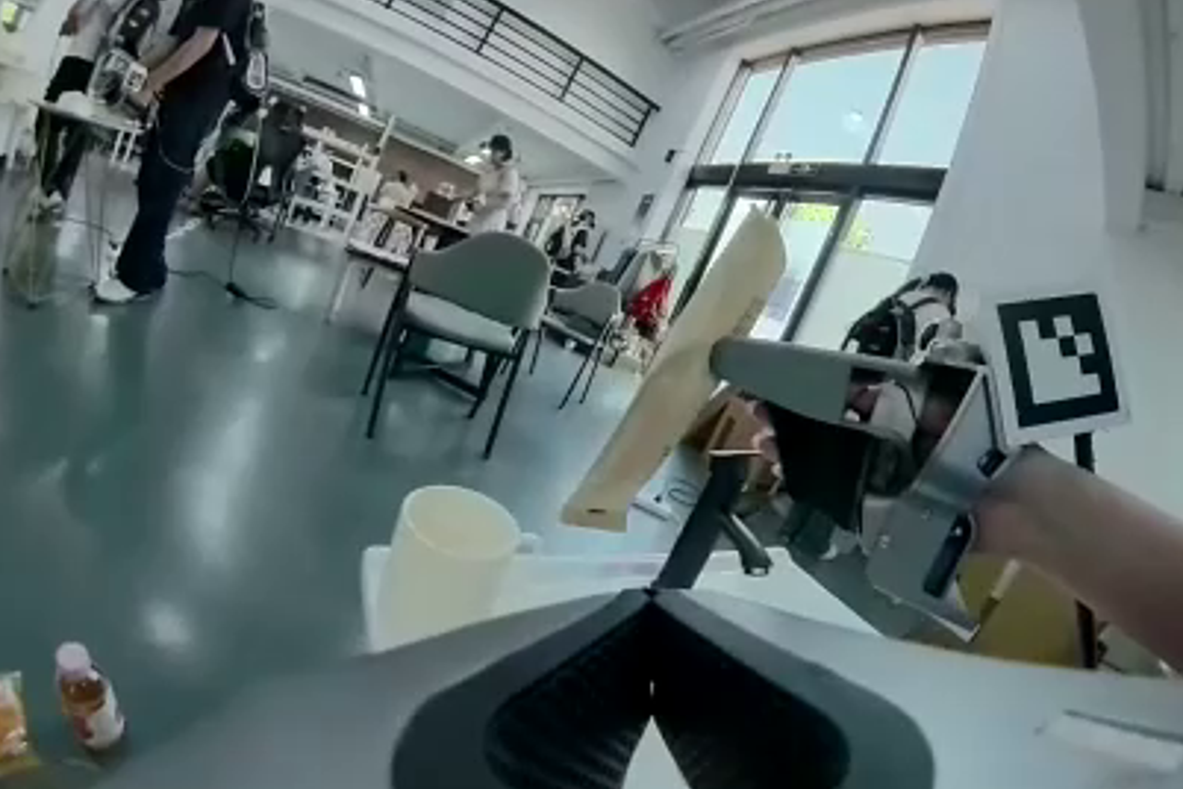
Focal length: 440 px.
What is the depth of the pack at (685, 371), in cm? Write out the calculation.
Physical size ≈ 19.8 cm
Opposite edges: (593, 529), (774, 219)
Apparent size = √((774 − 593)² + (529 − 219)²) = 359 px
Depth = focal length × physical size ÷ apparent size = 440 × 19.8 ÷ 359 = 24.3 cm
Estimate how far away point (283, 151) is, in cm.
288.2
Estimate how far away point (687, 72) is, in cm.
573.9
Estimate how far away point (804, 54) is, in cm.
446.6
